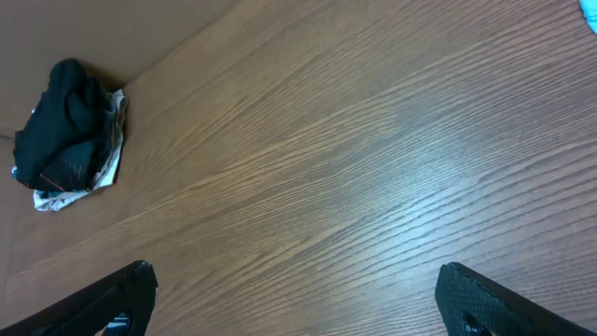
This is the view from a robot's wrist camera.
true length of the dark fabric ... 27.7 cm
